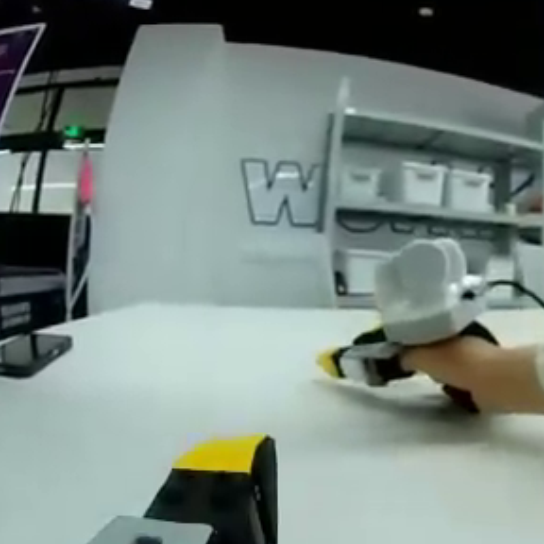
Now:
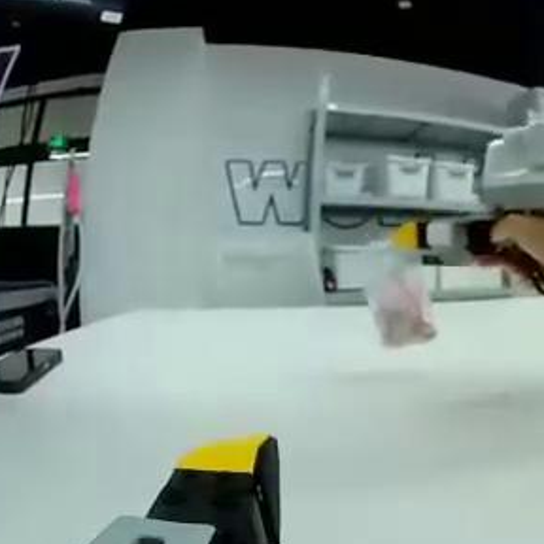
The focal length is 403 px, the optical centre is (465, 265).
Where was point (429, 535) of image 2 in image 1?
[468, 539]
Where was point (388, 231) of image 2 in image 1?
[401, 237]
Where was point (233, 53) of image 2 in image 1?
[252, 53]
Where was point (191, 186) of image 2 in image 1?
[205, 182]
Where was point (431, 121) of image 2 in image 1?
[448, 129]
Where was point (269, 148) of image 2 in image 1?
[285, 149]
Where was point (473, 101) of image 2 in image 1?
[490, 111]
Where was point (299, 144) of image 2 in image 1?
[316, 146]
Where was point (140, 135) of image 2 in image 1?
[156, 129]
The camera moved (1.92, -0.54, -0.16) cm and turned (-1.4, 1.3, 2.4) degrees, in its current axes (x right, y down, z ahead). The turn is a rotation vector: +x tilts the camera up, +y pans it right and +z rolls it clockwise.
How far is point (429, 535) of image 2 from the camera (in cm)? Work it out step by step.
Match in image 1: (468, 539)
Lens distortion: too large to triangulate
Depth ≈ 15.1 cm
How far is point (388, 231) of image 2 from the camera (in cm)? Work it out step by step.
Match in image 1: (401, 237)
Lens distortion: small
Corrected for the turn = (401, 237) rotated by (1.4, -1.3, -2.4) degrees = (390, 230)
Shift in x = 390 − 388 = 2 px, too small to triangulate
Depth ≈ 294.8 cm
